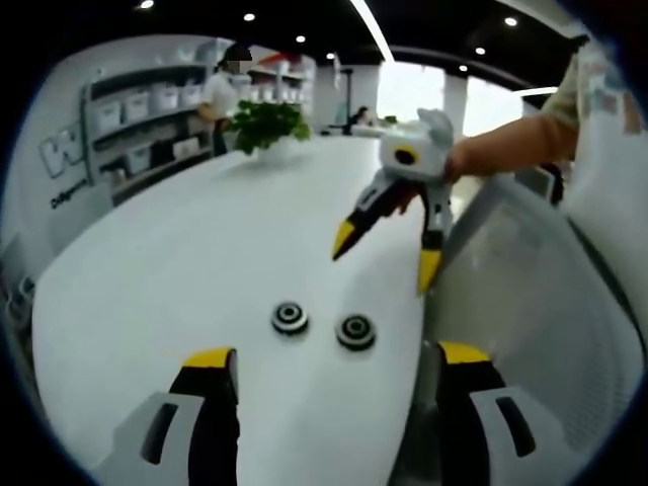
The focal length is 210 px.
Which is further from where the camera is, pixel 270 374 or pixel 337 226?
pixel 337 226

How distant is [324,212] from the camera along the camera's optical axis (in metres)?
0.480

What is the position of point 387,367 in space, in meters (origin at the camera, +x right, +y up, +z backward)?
(0.060, -0.126, -0.200)

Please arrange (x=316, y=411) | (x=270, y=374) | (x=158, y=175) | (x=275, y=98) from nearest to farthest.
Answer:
(x=316, y=411) → (x=270, y=374) → (x=158, y=175) → (x=275, y=98)

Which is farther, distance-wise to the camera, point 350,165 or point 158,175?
point 158,175

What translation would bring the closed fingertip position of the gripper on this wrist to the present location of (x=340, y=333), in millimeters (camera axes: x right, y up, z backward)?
(7, -32, -102)

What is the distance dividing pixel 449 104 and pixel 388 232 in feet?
16.456

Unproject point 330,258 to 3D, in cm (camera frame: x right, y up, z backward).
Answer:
(-0.1, -1.6, -34.7)

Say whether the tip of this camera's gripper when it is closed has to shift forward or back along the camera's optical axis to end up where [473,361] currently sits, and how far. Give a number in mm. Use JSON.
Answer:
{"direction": "back", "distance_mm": 38}

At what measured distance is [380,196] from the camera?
0.823ft

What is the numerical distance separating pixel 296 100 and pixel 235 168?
11.348 feet

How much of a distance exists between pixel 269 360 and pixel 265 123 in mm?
789

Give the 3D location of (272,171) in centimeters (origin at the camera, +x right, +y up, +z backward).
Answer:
(-22.1, 29.3, -76.1)

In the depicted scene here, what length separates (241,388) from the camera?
0.567 ft

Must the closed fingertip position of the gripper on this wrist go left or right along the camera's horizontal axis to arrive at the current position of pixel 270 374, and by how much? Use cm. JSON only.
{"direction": "left", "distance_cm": 6.6}

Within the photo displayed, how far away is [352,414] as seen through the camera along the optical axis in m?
0.158

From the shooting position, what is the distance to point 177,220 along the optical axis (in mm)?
462

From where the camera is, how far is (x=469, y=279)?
0.862ft

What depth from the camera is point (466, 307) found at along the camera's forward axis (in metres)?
0.246

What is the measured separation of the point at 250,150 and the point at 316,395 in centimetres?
85.2

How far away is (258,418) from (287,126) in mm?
848

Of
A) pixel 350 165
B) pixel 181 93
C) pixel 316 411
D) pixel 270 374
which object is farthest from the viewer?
pixel 181 93

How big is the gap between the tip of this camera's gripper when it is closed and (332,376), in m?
0.106

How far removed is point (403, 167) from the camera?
0.216 meters

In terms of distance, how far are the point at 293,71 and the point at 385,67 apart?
7.192 feet

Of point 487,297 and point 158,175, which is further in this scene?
point 158,175

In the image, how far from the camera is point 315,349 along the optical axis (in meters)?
0.218
